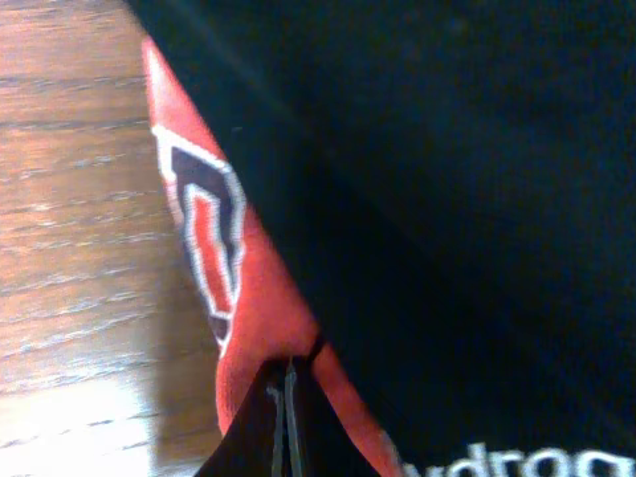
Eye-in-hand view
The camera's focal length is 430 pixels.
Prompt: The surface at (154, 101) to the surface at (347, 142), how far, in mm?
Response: 46 millimeters

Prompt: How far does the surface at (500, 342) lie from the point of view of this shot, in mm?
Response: 108 millimeters

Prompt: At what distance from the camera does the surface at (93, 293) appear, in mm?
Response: 95 millimeters

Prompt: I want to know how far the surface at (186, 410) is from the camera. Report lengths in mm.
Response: 98 millimeters

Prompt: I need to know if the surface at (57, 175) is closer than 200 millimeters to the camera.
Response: yep

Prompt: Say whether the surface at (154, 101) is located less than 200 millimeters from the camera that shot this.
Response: yep

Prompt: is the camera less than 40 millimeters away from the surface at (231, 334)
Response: nope

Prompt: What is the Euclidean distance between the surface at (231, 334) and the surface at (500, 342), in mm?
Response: 65 millimeters

